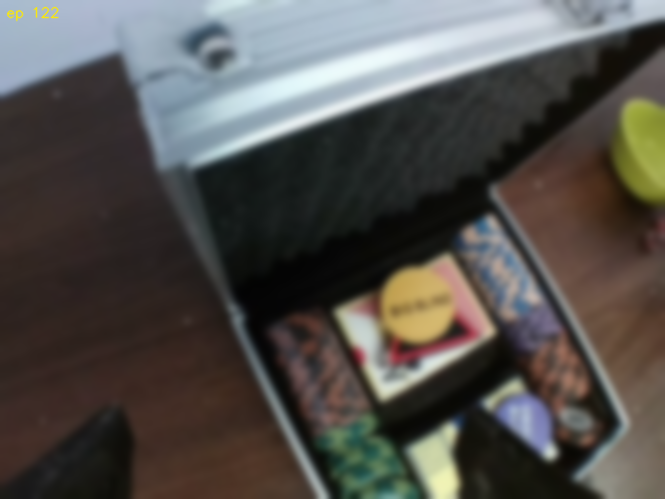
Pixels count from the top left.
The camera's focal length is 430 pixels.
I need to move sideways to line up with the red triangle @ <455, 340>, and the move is 0.098 m to the right.
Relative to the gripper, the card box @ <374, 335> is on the right.
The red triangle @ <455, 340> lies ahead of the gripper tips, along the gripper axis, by 0.125 m.
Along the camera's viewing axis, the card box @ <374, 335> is 0.255 m out.
